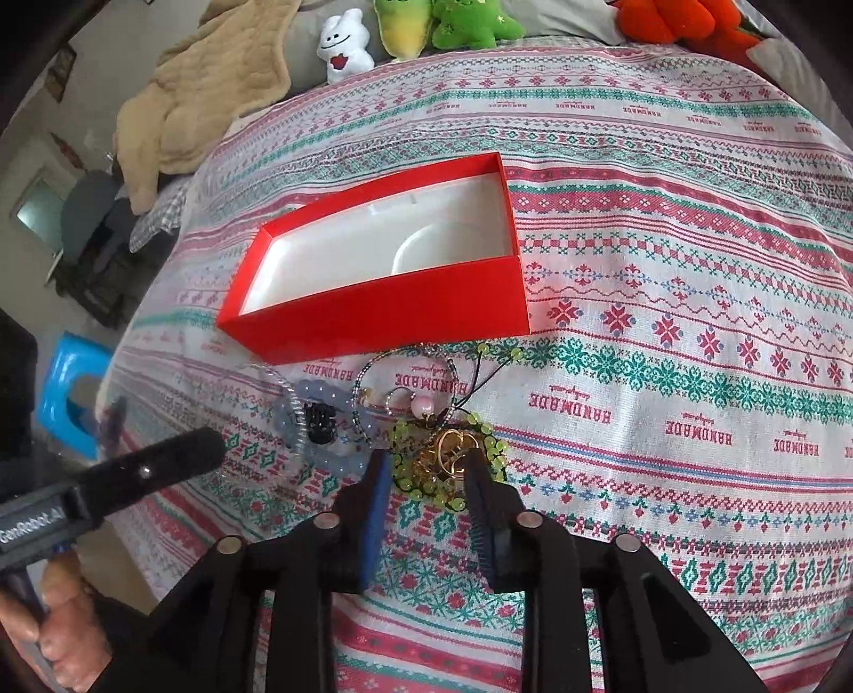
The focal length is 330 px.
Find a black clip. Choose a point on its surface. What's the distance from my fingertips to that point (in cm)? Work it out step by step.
Where the fingertips would meet: at (431, 466), depth ≈ 12.9 cm
Black clip: at (319, 420), depth ≈ 18.4 cm
Forward = object depth - fingertip depth = 18.4 - 12.9 = 5.5 cm
Right of the fingertips ≈ -6.5 cm
Down from the fingertips ≈ -1.0 cm
Total distance = √(forward² + right² + down²) = √(5.5² + (-6.5)² + (-1.0)²) = 8.6 cm
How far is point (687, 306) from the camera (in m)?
0.132
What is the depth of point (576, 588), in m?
0.051
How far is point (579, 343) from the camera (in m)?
0.147
